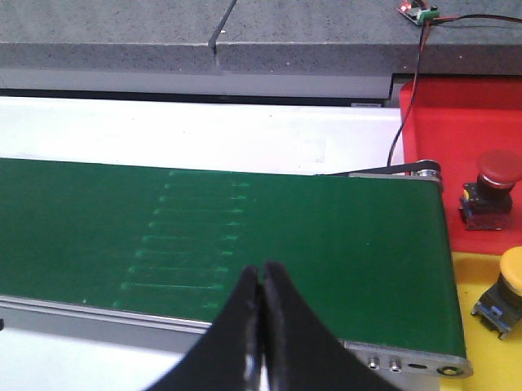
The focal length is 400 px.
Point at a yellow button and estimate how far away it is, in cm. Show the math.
Pixel: (511, 258)
Edge pixels: (510, 248), (510, 287)
Size in pixels = 287 - 248 = 39 px
Actual size: about 2.8 cm
Depth = focal length * actual size / size in pixels = 400 * 2.8 / 39 = 28.7 cm
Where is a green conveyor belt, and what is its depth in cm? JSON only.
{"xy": [142, 239], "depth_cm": 34.1}
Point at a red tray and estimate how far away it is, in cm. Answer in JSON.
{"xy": [462, 117], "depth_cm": 49.4}
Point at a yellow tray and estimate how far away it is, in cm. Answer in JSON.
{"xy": [495, 358], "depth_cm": 31.0}
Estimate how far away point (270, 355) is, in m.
0.085
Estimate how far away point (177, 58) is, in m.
0.524
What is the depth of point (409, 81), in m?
0.498
